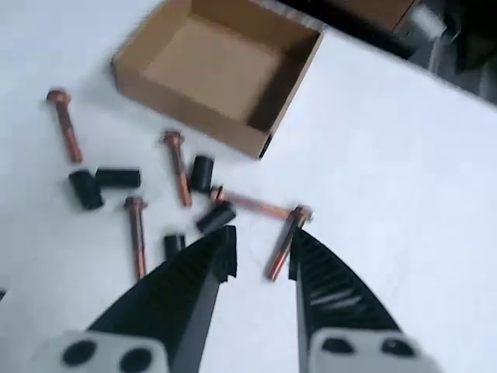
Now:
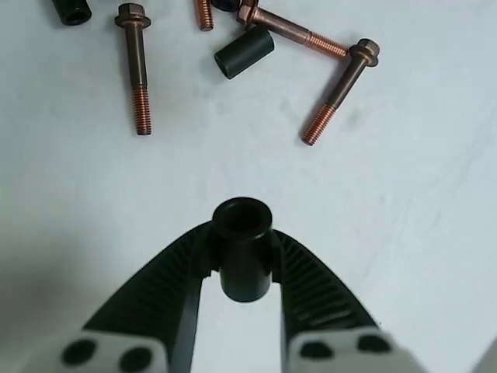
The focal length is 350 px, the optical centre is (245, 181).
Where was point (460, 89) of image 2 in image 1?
[377, 233]
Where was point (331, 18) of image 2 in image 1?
[276, 192]
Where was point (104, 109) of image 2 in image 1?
[110, 271]
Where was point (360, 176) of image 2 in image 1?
hidden
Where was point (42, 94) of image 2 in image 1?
[62, 263]
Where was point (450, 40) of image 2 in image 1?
[362, 199]
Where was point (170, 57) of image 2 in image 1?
[162, 228]
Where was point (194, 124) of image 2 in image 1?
hidden
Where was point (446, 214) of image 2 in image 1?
hidden
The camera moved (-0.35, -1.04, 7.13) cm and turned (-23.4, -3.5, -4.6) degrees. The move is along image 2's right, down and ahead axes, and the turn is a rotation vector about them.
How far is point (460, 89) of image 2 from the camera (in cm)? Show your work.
Same point in image 1: (377, 233)
Lens distortion: small
Corrected for the turn = (377, 233) rotated by (23.4, 3.5, 4.6) degrees = (406, 99)
Parallax in x = 406 - 460 = -54 px
Pixels from centre = 406 - 245 = 161 px
Depth = (focal length · move right - pixels from centre · move ahead) / parallax = (350 · (-0.35) - 161 · 7.13) / (-54) = (-122.5 - 1147.93) / (-54) = -1270.43 / (-54) = 23.5 cm
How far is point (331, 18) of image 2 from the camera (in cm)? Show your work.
Same point in image 1: (276, 192)
Lens distortion: small
Corrected for the turn = (276, 192) rotated by (23.4, 3.5, 4.6) degrees = (306, 46)
Parallax in y = 46 - 18 = 28 px
Pixels from centre = 46 - 181 = -135 px
Depth = (focal length · move down - pixels from centre · move ahead) / parallax = (350 · (-1.04) - (-135) · 7.13) / 28 = (-364 - (-962.55)) / 28 = 598.55 / 28 = 21.4 cm
